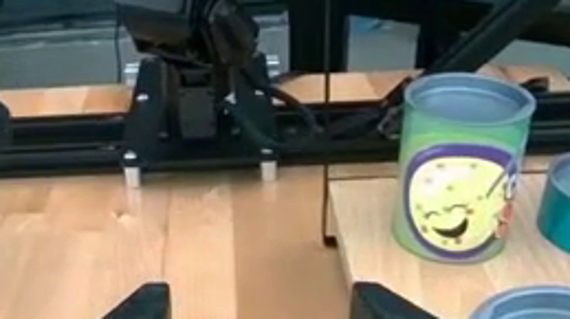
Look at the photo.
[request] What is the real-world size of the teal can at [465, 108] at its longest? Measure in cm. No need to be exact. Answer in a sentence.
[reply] Lengthwise, the teal can at [465, 108] comes in at around 10 cm.
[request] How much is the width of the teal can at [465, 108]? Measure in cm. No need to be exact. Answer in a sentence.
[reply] The teal can at [465, 108] is roughly 6 cm across.
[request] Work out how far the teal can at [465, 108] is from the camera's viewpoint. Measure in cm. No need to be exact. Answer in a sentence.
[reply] From the viewpoint of this photo, the teal can at [465, 108] is 38 cm away.
